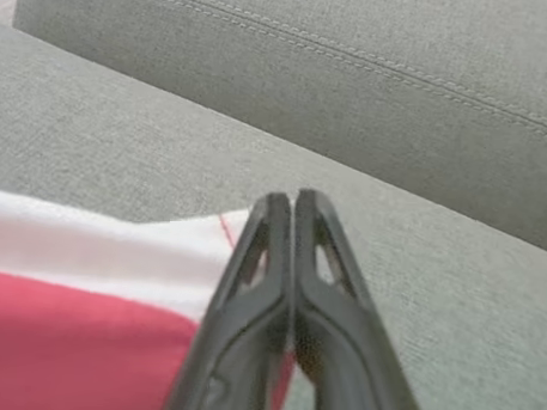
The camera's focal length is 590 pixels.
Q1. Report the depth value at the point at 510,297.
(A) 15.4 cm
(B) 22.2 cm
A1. B

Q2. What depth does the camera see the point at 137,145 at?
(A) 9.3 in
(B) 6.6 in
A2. A

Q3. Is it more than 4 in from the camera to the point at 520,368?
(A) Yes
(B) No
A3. A

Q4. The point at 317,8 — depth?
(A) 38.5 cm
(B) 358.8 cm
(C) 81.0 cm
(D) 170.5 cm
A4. A

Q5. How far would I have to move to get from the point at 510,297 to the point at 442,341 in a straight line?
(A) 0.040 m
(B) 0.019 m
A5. A

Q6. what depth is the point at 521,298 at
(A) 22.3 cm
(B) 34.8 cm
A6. A

